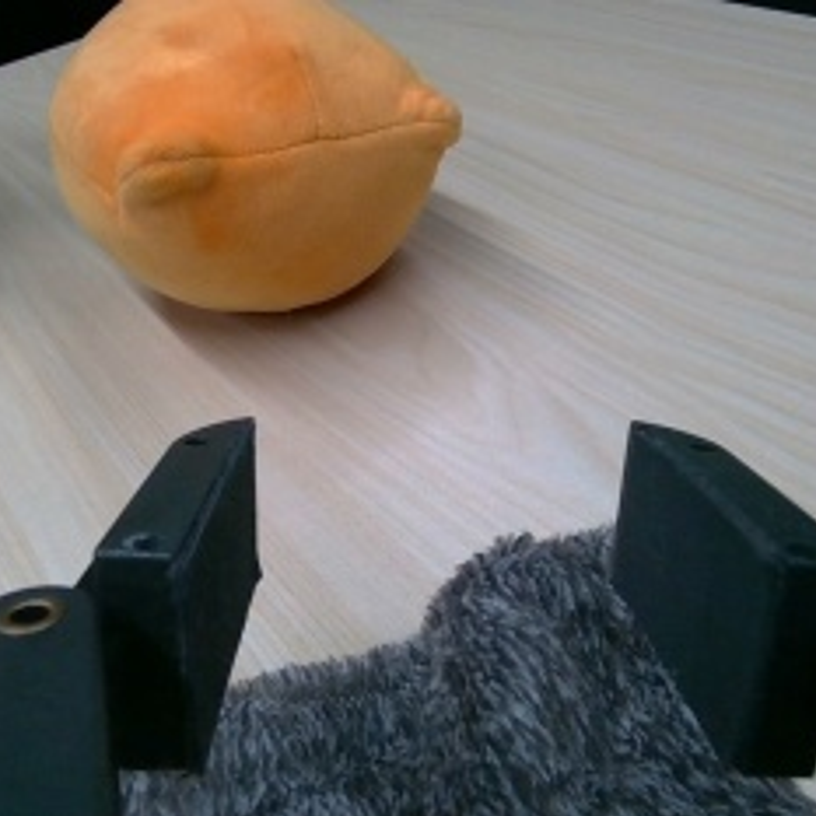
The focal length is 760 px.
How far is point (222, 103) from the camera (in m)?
0.220
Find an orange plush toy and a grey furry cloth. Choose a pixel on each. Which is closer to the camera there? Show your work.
Orange plush toy: pixel (253, 131), depth ≈ 22.0 cm
Grey furry cloth: pixel (506, 726), depth ≈ 12.6 cm
Compare the depths: 12.6 < 22.0
Closer to the camera: grey furry cloth
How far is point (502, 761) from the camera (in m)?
0.123
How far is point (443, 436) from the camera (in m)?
0.231
